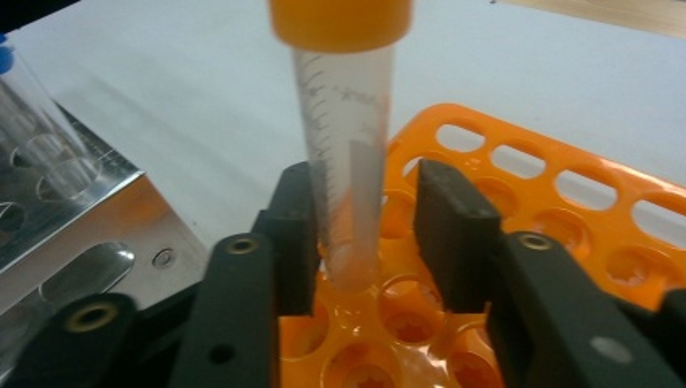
Is it more than 10 cm from the camera to the spot at pixel (586, 39)?
Answer: yes
Between the orange screw cap at (342, 23) and the orange plastic rack at (567, 201), how far is it in centimeters? Just the number.
Answer: 10.0
Can you tell me which is farther away, the orange screw cap at (342, 23) or the orange plastic rack at (567, 201)?
Answer: orange plastic rack
